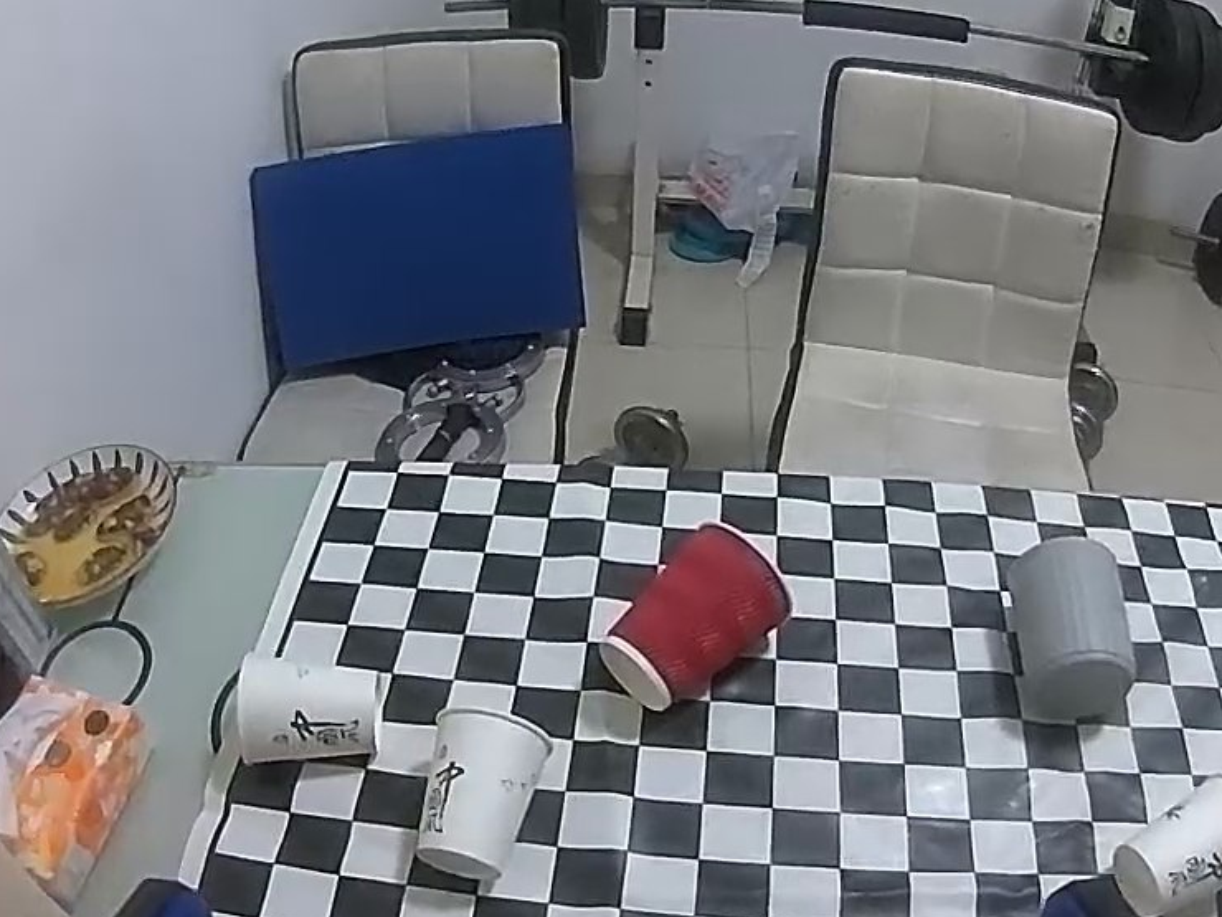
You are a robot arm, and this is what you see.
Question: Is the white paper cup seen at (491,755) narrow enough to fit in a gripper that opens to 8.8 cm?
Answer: yep

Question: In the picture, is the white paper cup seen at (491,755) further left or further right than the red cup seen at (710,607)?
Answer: left

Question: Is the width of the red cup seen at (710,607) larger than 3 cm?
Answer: yep

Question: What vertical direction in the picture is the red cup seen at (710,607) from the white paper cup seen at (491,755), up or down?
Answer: up

